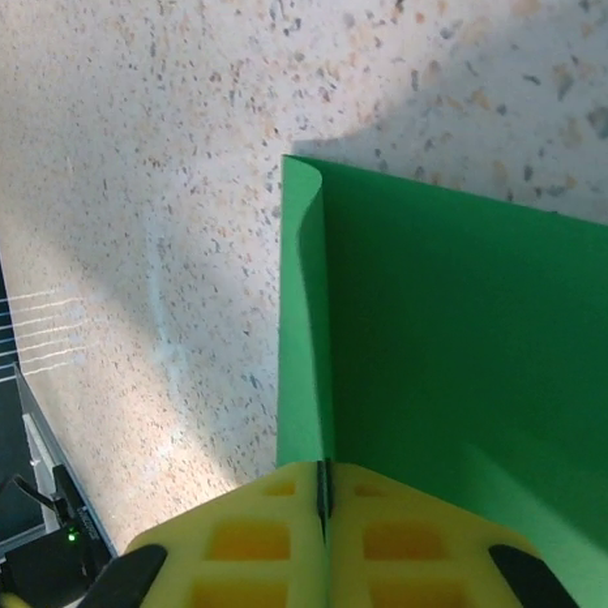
Query: Is the target, the paper seen at <500, 375>, left or right of where the fingers are?
Result: Right
Query: Determine the vertical component, in the gripper camera image, of the paper seen at <500, 375>'s offset from the gripper's pointing line. Answer in centimeters. A rough figure will do.
Result: 2 centimeters up
Query: Give the depth of the paper seen at <500, 375> relative to the camera. Answer in centimeters. A rough figure will do.
Result: 9 centimeters
